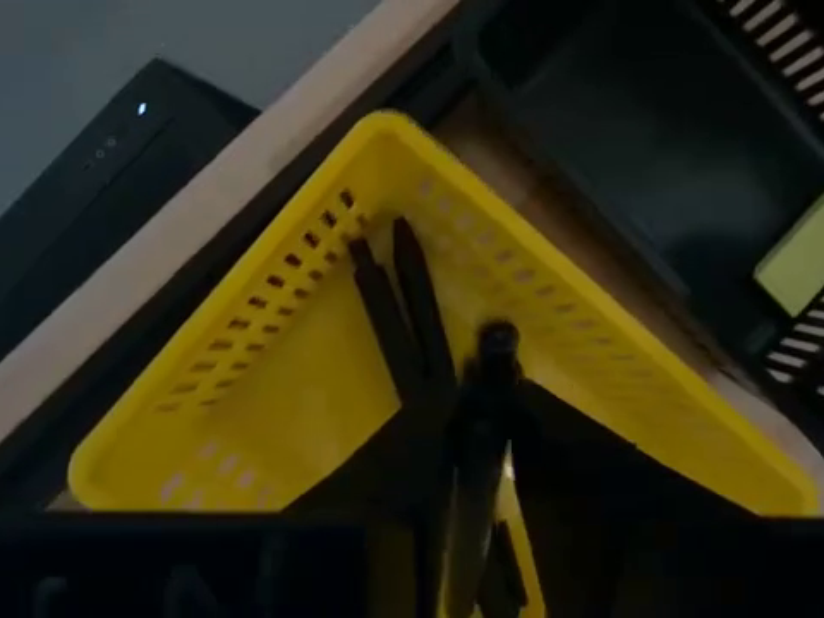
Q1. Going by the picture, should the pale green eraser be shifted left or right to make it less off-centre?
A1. left

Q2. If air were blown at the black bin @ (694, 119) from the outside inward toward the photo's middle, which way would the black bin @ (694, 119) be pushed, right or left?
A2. left

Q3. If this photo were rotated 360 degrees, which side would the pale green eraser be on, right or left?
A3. right

